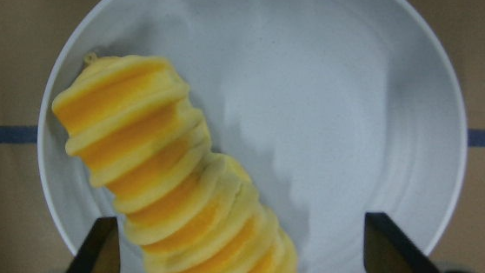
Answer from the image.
Where's the bread located at column 164, row 165 relative to the claw, left or right?
Answer:
left
What is the lateral distance, with direction, from the gripper tips to the plate located at column 346, row 88 (inches)? No need to be exact.
Answer:
2 inches right
How far past the fingertips, in the pointing direction, is the plate located at column 346, row 88 (inches)? No need to be exact.
Answer:
2 inches
